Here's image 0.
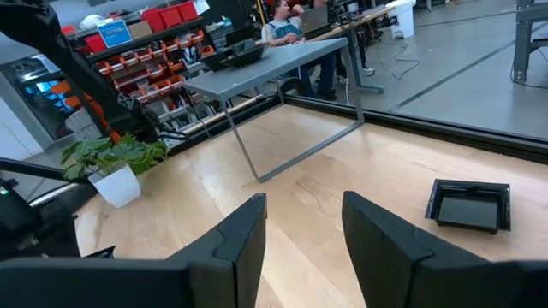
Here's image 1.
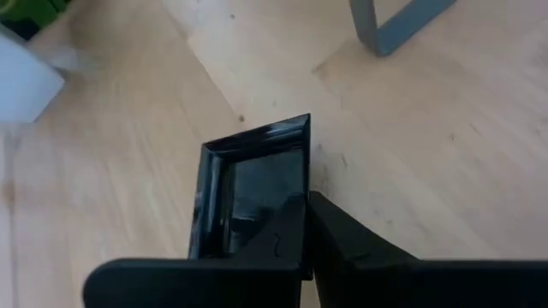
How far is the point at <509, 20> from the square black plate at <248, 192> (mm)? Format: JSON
{"estimate_mm": 126}
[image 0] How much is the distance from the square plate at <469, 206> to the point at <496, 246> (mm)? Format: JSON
{"estimate_mm": 45}
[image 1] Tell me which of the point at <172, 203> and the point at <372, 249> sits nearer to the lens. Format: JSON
{"estimate": "point at <372, 249>"}
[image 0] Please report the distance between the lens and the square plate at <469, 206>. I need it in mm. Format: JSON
{"estimate_mm": 264}
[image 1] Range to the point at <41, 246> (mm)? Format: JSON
{"estimate_mm": 172}
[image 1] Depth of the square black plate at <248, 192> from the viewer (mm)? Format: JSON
{"estimate_mm": 118}
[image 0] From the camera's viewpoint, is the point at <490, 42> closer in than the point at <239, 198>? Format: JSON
{"estimate": false}
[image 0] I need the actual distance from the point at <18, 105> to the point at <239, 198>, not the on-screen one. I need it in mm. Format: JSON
{"estimate_mm": 4544}
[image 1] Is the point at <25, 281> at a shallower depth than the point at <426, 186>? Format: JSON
{"estimate": false}
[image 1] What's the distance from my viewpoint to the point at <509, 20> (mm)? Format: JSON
{"estimate_mm": 110}
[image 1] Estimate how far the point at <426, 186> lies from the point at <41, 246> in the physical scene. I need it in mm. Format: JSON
{"estimate_mm": 218}
